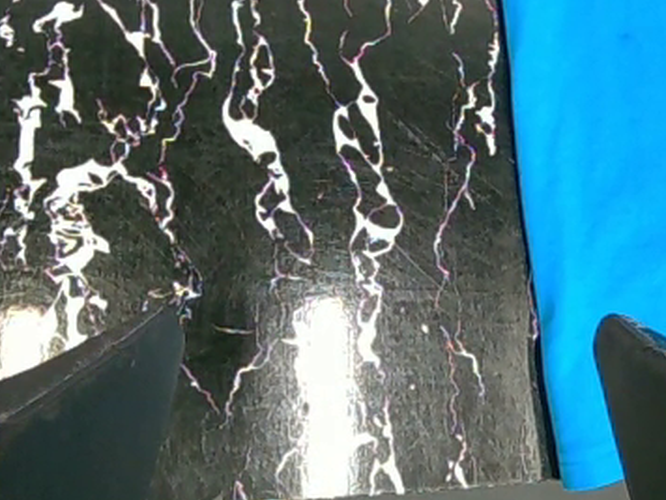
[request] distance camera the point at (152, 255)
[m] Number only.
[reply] 0.347
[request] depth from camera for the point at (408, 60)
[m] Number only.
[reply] 0.383
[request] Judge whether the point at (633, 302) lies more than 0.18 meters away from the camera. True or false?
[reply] True.
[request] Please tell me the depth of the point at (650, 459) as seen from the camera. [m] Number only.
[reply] 0.119
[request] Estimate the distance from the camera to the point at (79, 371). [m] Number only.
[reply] 0.111
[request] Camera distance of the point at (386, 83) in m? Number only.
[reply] 0.379
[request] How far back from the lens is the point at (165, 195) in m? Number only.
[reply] 0.350
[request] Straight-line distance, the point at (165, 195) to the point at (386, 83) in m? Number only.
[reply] 0.126
